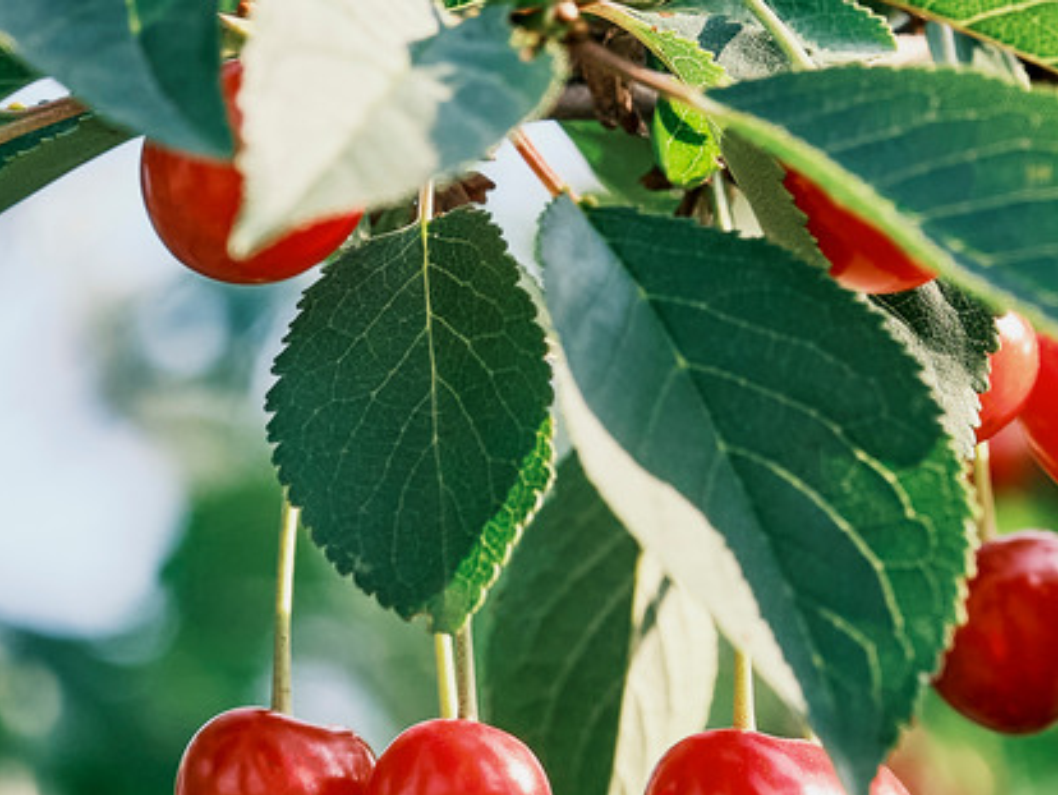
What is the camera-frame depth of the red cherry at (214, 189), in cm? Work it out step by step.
Edges: (223, 66), (356, 229)
Real span across the view ~ 1.9 cm
Span in the image = sqrt((356 - 223)**2 + (229 - 66)**2) = 210 px
Focal length ~ 5460 px
Distance from the camera = focal length * real span / span in the image = 5460 * 1.9 / 210 = 49.4 cm
